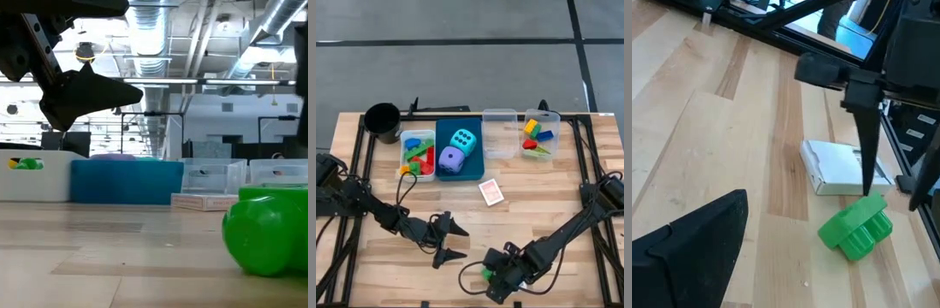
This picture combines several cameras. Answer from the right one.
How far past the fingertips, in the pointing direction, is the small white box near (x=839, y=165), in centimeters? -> 17.6 cm
